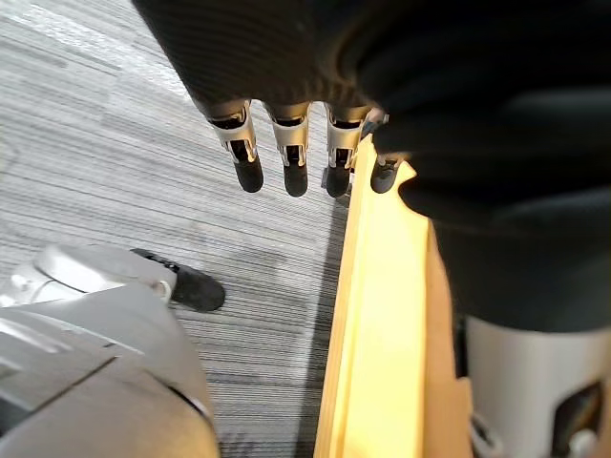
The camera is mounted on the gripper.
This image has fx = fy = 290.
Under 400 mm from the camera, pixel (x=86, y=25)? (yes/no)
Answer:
No.
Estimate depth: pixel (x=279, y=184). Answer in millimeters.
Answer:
Roughly 657 mm.
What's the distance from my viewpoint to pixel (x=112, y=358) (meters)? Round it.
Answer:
Roughly 0.14 m.
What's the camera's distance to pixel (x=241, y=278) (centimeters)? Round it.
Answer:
Roughly 59 cm.
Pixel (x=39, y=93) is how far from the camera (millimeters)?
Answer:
Roughly 492 mm.
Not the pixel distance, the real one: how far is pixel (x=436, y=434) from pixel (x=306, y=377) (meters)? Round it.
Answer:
Roughly 0.27 m.
